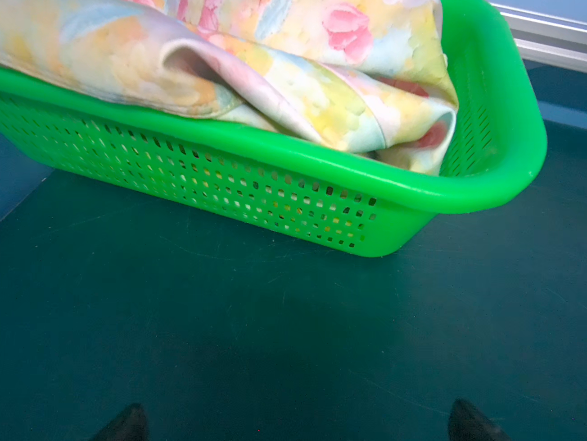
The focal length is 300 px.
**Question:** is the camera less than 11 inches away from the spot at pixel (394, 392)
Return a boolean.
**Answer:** True

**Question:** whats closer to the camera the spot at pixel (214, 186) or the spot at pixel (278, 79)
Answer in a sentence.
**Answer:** The spot at pixel (278, 79) is nearer the lens.

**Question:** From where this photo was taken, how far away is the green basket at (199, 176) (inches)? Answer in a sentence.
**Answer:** It's about 6.9 inches away.

